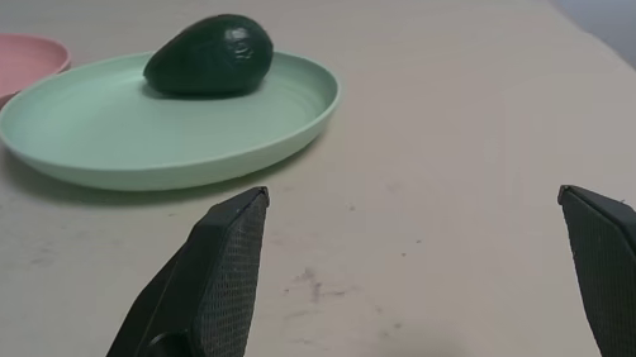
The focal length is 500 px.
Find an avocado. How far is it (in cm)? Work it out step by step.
Pixel: (209, 55)
Edge pixels: (205, 18), (211, 97)
Span in the image = sqrt((211 - 205)^2 + (97 - 18)^2) = 79 px
True span ≈ 5.4 cm
Distance from the camera = focal length * true span / span in the image = 500 * 5.4 / 79 = 34.2 cm
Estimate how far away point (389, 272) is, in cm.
21.7
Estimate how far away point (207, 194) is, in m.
0.264
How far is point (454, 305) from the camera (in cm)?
20.1
